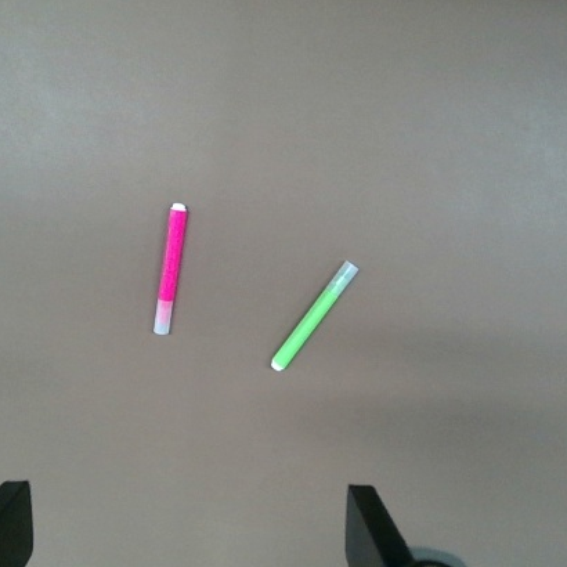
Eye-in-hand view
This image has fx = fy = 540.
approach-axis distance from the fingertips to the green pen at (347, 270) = 0.379m
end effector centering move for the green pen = 0.132m right, 0.049m up
